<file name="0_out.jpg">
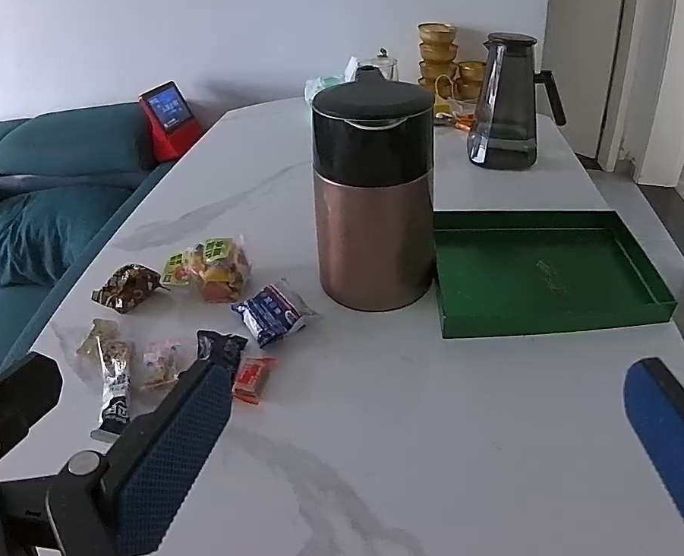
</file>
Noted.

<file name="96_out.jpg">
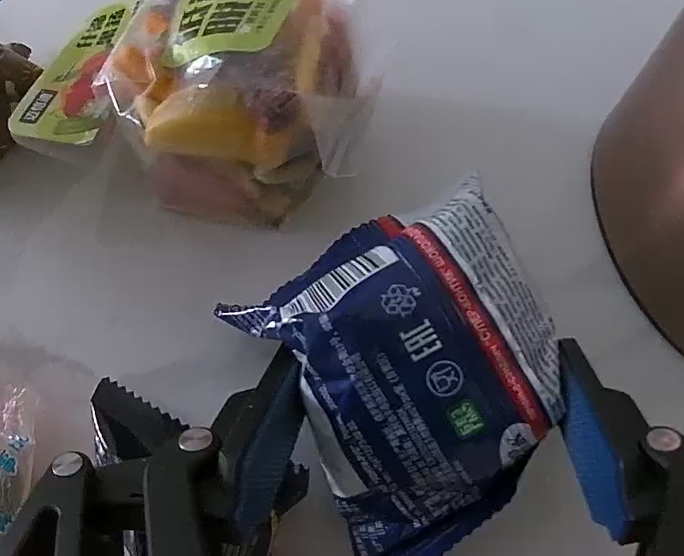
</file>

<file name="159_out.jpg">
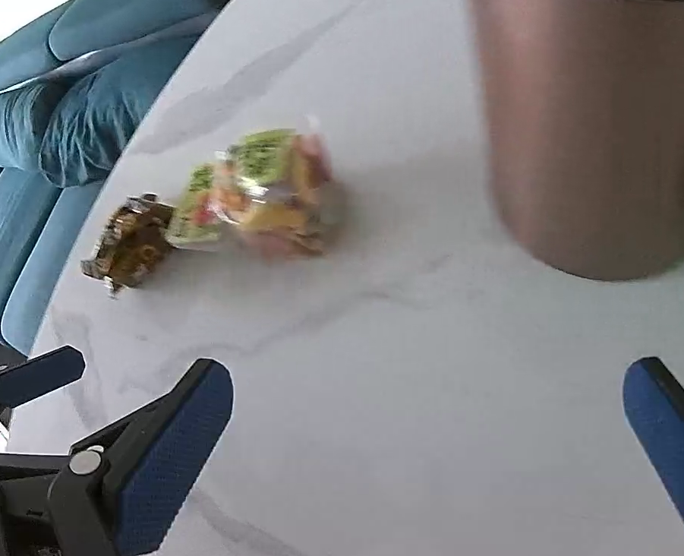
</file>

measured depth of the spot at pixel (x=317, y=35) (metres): 0.42
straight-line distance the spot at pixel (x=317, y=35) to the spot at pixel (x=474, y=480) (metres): 0.41
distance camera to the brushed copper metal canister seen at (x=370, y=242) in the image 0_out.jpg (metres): 0.50
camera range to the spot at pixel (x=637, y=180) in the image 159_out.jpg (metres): 0.16
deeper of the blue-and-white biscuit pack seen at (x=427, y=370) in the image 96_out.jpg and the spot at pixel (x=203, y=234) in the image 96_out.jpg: spot at pixel (x=203, y=234) in the image 96_out.jpg
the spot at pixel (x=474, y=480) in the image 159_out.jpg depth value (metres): 0.20
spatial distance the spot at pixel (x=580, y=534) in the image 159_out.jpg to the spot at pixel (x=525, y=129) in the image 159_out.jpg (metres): 0.19
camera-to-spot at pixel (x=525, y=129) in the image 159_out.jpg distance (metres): 0.17
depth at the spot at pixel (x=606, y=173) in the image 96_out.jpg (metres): 0.14
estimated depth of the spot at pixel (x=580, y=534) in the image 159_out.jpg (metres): 0.17
